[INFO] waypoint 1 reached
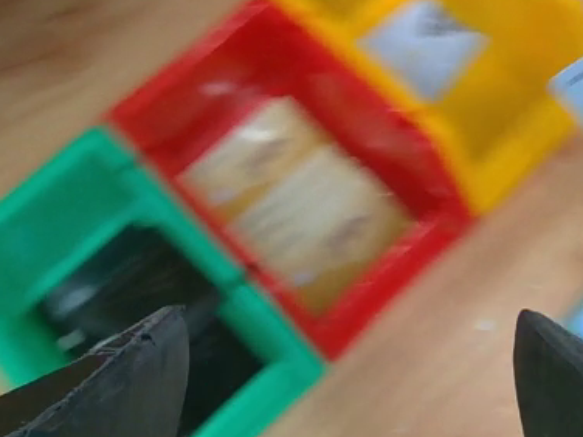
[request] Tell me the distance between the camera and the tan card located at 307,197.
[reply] 0.420 m
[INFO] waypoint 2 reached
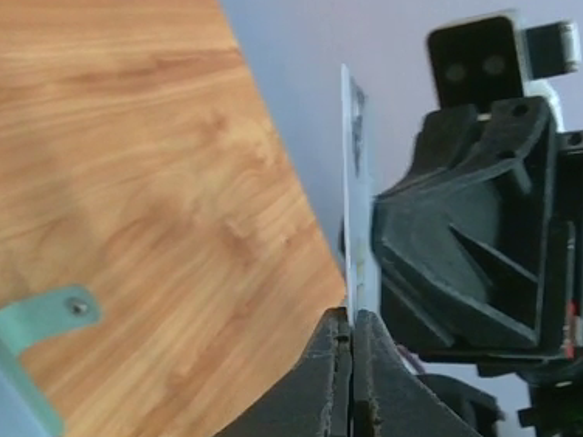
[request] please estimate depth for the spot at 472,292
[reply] 0.206 m
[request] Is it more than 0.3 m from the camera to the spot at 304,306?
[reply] yes
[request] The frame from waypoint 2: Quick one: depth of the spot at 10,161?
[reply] 0.351 m
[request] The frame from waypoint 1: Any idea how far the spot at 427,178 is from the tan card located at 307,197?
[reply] 0.083 m
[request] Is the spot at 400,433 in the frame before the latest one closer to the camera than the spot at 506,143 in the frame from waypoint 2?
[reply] no
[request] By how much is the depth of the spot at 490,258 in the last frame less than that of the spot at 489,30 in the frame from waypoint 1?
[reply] 0.225 m
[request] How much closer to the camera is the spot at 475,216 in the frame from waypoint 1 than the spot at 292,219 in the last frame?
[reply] 0.242 m
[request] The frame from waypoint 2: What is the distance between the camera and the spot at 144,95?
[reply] 0.478 m
